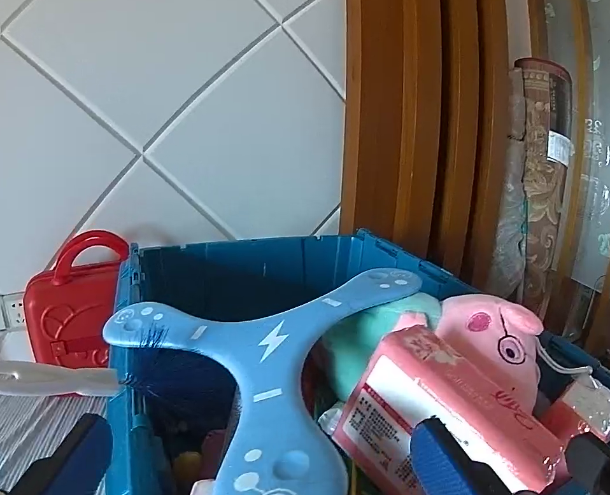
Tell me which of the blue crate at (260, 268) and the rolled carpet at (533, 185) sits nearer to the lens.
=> The blue crate
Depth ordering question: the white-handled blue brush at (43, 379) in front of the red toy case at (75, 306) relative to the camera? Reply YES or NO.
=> YES
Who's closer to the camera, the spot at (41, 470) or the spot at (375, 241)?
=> The spot at (41, 470)
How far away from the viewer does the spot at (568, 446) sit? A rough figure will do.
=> 11 centimetres
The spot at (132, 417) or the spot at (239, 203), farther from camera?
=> The spot at (239, 203)
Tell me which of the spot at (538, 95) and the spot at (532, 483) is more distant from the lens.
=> The spot at (538, 95)
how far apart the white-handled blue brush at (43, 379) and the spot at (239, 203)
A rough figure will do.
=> 70 centimetres
